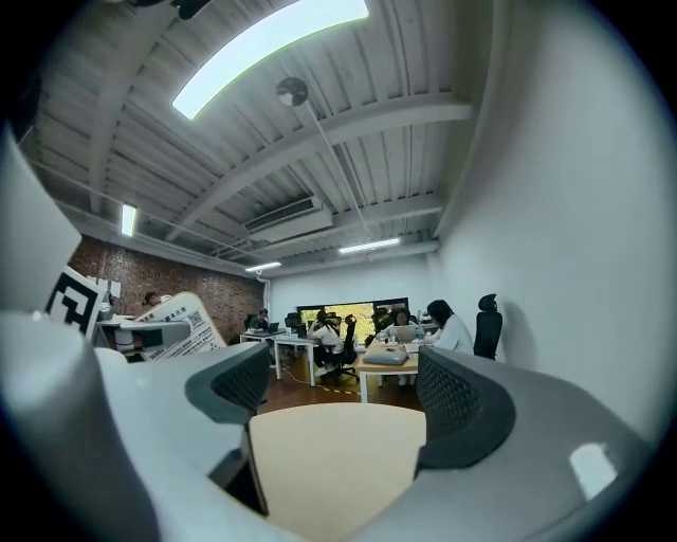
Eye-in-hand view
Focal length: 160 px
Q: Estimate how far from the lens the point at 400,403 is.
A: It's roughly 148.2 centimetres from the lens.
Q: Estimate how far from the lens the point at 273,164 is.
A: It's roughly 135.5 centimetres from the lens.
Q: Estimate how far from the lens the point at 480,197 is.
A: It's roughly 131.7 centimetres from the lens.
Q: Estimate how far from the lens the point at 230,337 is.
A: It's roughly 377.7 centimetres from the lens.
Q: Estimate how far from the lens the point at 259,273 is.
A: It's roughly 423.3 centimetres from the lens.
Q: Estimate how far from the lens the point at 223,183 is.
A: It's roughly 156.0 centimetres from the lens.
